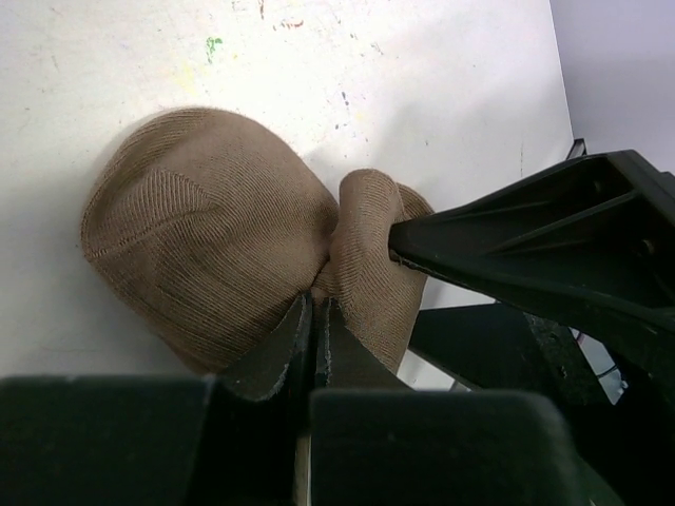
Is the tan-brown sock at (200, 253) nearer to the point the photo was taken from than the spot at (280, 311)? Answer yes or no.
yes

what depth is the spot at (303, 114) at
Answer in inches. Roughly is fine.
7 inches, roughly.

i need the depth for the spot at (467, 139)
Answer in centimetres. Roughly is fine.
Approximately 29 centimetres.

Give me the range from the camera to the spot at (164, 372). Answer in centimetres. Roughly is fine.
It's roughly 12 centimetres from the lens.

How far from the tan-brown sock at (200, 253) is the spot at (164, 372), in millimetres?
approx 37 millimetres

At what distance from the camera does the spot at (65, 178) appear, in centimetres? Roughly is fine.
That's 10 centimetres.

